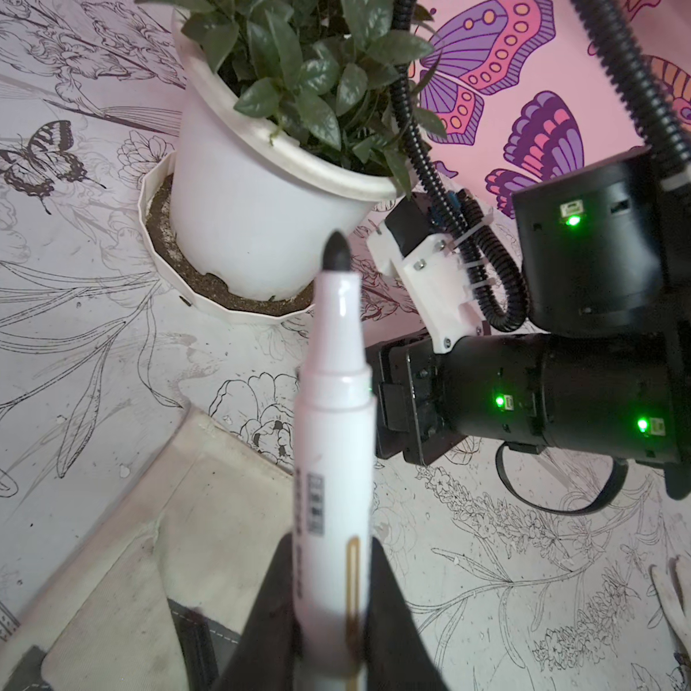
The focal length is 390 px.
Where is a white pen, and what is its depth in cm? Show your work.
Pixel: (333, 419)
Edges: (295, 461), (374, 462)
Span in pixels = sqrt((374 - 295)^2 + (462 - 461)^2) = 79 px
Real span ≈ 1.2 cm
Depth = focal length * real span / span in pixels = 390 * 1.2 / 79 = 5.9 cm
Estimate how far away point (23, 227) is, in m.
0.256
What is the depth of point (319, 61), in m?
0.173
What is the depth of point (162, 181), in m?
0.318
